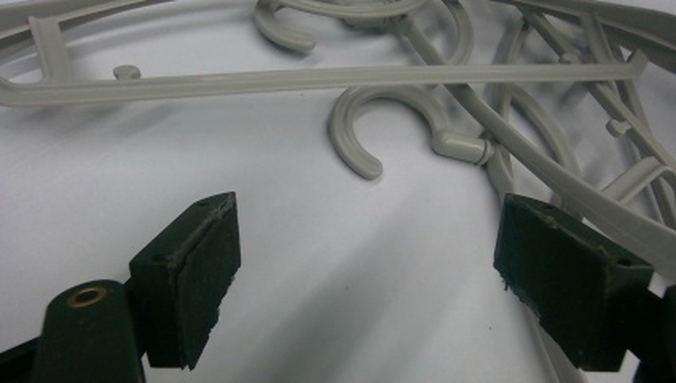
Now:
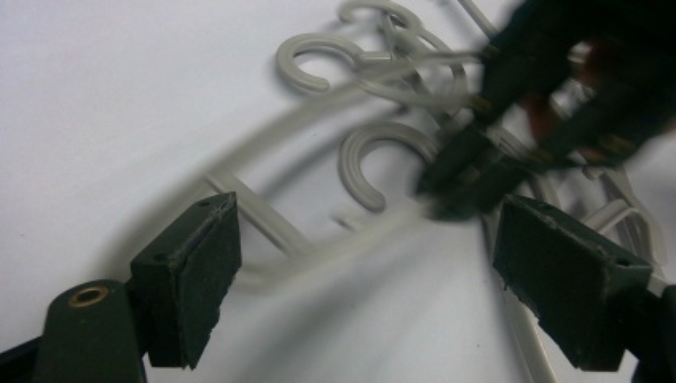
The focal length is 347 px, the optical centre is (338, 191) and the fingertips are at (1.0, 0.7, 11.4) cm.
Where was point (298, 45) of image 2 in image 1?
out of view
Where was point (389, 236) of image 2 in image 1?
[389, 212]
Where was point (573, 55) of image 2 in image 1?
out of view
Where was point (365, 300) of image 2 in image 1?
[363, 280]
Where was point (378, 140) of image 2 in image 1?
[372, 101]
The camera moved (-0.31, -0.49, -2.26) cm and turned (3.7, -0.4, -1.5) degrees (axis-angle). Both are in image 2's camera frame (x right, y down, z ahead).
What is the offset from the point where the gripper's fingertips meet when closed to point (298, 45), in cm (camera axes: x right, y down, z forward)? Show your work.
Match in image 1: out of view, so can't triangulate
Estimated depth ~ 25.2 cm
Right of the camera = (x - centre x) * depth / focal length = (298 - 338) * 25.2 / 347 = -2.9 cm
Down from the camera = (y - centre y) * depth / focal length = (45 - 191) * 25.2 / 347 = -10.6 cm
Offset = (right, down, depth) - fingertips = (-2.9, -10.6, 25.2) - (1.0, 0.7, 11.4) = (-3.9, -11.3, 13.8) cm
Between the fingers? no
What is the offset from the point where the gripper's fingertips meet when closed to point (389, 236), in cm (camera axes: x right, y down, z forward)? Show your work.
Match in image 1: (389, 212)
Lens distortion: small
Without the rotation = (389, 212) rotated by (-3.7, 0.4, 1.5) degrees = (391, 236)
Parallax in x = 391 - 389 = 2 px, too small to triangulate
Estimated depth ~ 18.5 cm
Right of the camera = (x - centre x) * depth / focal length = (389 - 338) * 18.5 / 347 = 2.7 cm
Down from the camera = (y - centre y) * depth / focal length = (236 - 191) * 18.5 / 347 = 2.4 cm
Offset = (right, down, depth) - fingertips = (2.7, 2.4, 18.5) - (1.0, 0.7, 11.4) = (1.7, 1.7, 7.1) cm
Between the fingers? no
